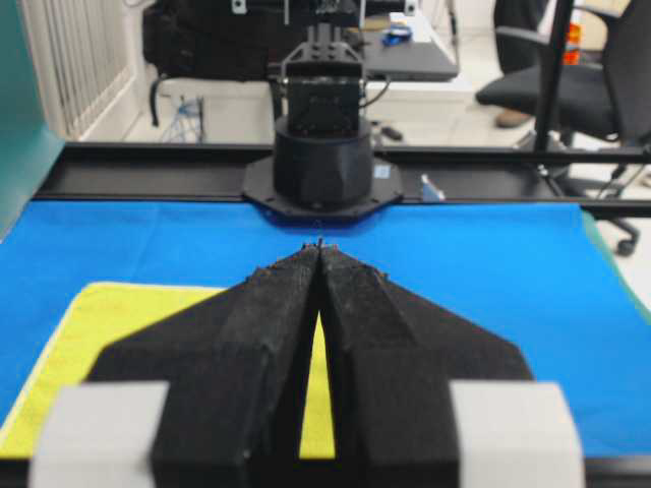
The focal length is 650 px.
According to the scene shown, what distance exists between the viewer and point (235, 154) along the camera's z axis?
3.276 ft

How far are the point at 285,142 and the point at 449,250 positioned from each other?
23.8 cm

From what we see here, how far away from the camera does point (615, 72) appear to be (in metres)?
1.802

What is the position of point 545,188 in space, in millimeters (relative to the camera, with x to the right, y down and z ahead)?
(335, -74, 933)

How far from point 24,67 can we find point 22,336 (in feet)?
1.533

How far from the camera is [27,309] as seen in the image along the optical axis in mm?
652

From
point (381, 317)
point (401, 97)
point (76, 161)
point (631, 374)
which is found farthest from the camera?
point (401, 97)

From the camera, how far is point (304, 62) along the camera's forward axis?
2.422ft

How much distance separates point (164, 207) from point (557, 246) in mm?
499

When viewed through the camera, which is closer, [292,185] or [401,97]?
[292,185]

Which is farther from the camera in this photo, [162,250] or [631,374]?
[162,250]

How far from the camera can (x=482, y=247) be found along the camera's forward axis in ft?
2.522

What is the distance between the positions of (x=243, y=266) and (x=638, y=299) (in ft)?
1.390

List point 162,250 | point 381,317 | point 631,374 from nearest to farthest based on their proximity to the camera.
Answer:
point 381,317 → point 631,374 → point 162,250

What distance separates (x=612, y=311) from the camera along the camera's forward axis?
65.6 centimetres

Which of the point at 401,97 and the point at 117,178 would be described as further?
the point at 401,97

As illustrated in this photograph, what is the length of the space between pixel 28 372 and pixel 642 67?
1821 millimetres

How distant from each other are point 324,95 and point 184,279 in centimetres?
26.8

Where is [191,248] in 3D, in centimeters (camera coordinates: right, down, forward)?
(-14.4, 1.0, 76.2)

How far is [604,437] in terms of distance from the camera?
506 millimetres

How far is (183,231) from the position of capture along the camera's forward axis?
801mm

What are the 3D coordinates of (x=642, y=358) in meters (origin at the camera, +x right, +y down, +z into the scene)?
(0.302, 0.109, 0.591)

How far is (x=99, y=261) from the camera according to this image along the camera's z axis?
28.89 inches
